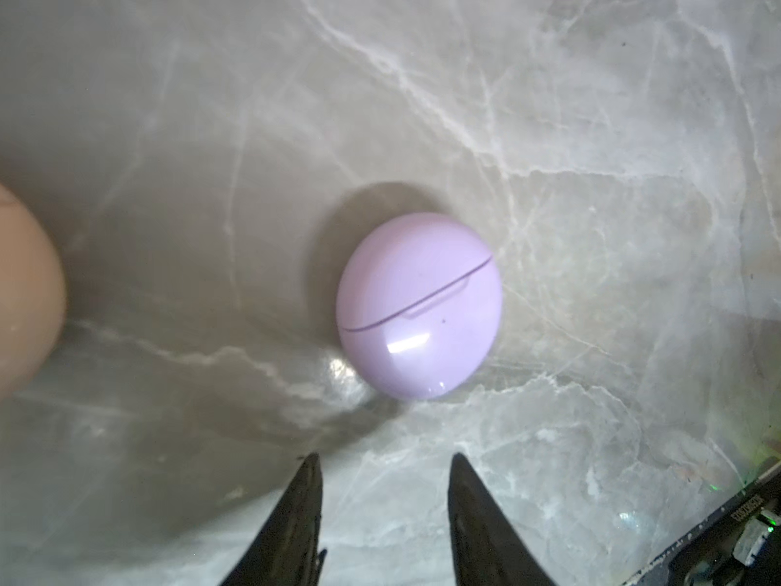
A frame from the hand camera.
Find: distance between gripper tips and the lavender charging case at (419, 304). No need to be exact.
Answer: 5 cm
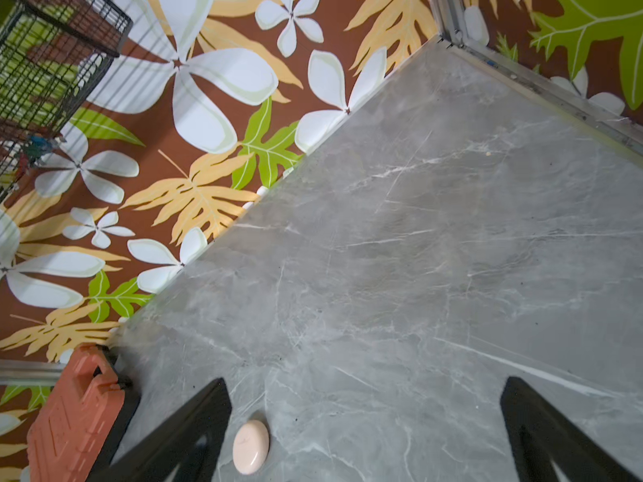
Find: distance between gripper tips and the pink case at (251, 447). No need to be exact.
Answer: 31 cm
